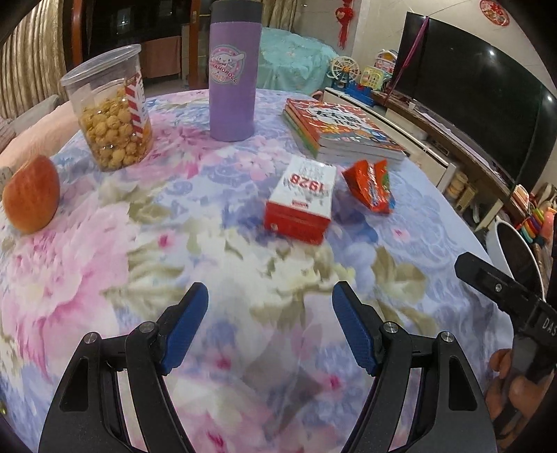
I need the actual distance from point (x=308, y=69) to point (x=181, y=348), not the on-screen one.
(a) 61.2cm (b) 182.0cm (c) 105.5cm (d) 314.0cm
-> b
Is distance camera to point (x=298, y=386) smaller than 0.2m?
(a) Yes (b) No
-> a
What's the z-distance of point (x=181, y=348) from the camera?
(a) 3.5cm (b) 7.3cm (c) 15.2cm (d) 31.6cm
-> b
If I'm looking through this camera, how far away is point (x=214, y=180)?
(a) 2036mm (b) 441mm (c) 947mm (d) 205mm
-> d
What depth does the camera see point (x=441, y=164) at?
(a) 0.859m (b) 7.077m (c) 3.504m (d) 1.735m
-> a
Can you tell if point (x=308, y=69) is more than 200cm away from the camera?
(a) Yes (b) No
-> b
